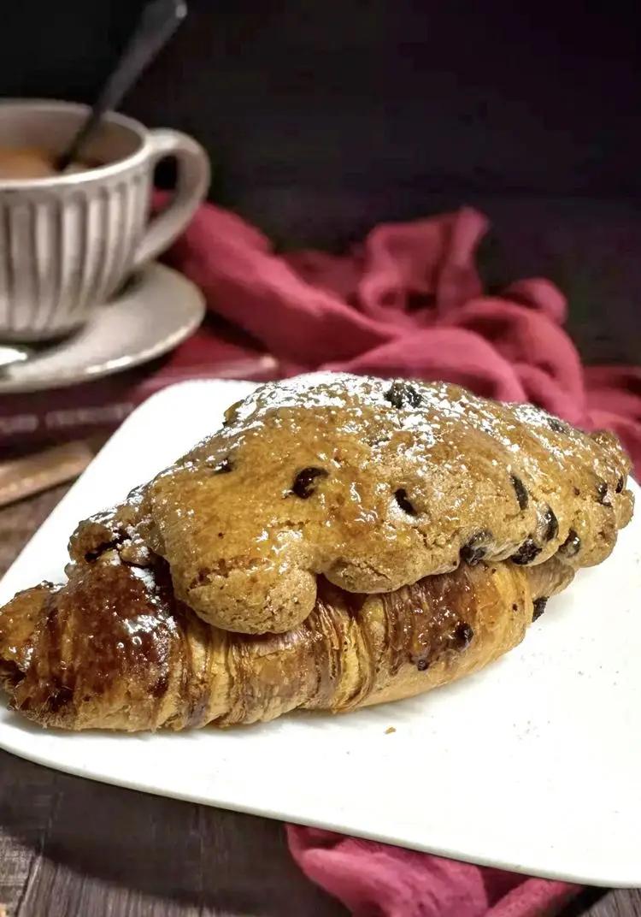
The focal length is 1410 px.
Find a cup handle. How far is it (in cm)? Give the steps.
Pixel: (181, 194)
Edge pixels: (139, 266), (189, 138)
Span in the image = sqrt((189 - 139)^2 + (266 - 138)^2) = 137 px
Physical span ≈ 5.0 cm
Depth = focal length * physical span / span in the image = 1410 * 5.0 / 137 = 51.5 cm
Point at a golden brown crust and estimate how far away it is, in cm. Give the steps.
Pixel: (366, 498)
Edge pixels: (77, 535), (626, 466)
Span in the image = sqrt((626 - 77)^2 + (535 - 466)^2) = 553 px
Physical span ≈ 13.4 cm
Depth = focal length * physical span / span in the image = 1410 * 13.4 / 553 = 34.2 cm
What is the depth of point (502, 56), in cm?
52.4
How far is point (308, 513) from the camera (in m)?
0.334
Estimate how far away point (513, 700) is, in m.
0.348
